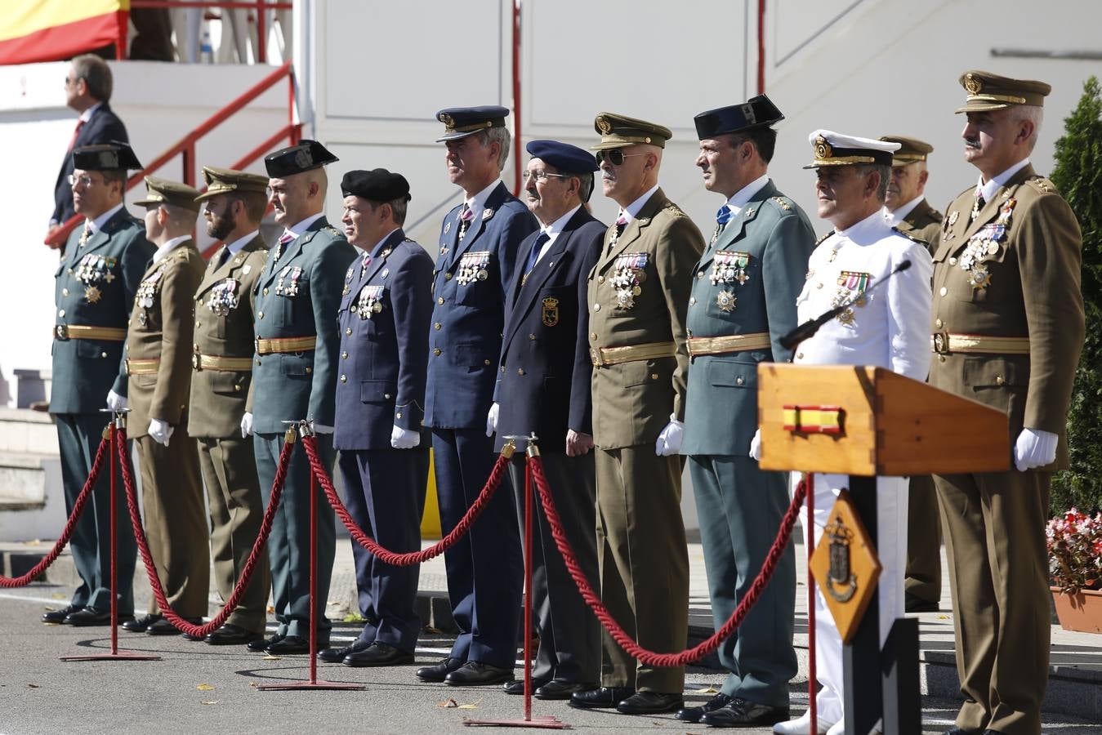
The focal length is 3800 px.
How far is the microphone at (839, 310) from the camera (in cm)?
908.6
